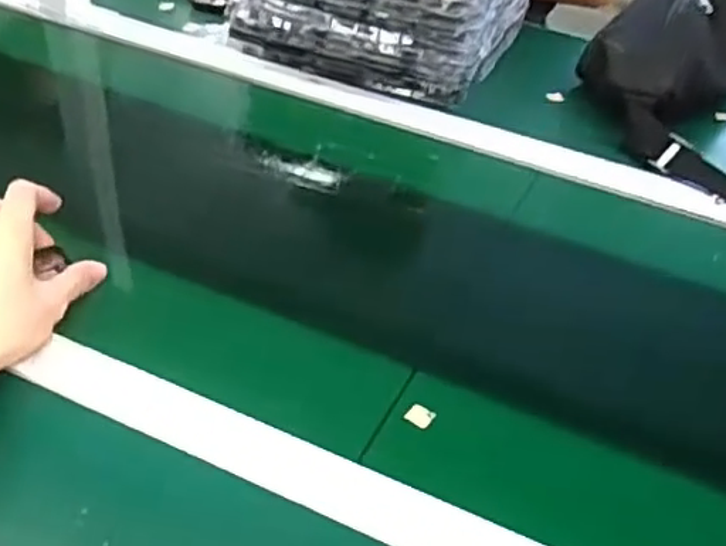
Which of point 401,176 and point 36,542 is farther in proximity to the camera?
point 401,176

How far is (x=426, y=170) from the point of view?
90.8 cm

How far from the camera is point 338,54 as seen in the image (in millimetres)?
870

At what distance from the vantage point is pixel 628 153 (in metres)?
0.79

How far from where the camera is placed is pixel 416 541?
0.44 metres

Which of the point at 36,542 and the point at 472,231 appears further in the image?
the point at 472,231

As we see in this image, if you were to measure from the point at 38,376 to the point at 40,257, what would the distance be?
12.3 cm

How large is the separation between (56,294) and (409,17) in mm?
453

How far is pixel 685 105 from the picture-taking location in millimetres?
843

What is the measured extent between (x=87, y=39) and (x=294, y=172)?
28.3 centimetres

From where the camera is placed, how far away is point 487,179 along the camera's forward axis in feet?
2.91

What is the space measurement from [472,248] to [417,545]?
0.51 meters

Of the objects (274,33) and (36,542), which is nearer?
(36,542)

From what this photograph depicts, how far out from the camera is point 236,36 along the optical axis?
92.8 centimetres

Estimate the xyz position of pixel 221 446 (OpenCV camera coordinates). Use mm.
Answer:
(-87, 107, 475)

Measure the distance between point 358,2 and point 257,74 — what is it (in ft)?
0.42

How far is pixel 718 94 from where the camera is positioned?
0.87m

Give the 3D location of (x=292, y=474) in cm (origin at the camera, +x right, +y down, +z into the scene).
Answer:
(-4.3, 12.3, 47.0)

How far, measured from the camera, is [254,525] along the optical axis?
1.479ft

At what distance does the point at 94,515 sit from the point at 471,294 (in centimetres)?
57.0

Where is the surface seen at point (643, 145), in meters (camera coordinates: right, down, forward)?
(0.263, -0.115, 0.786)
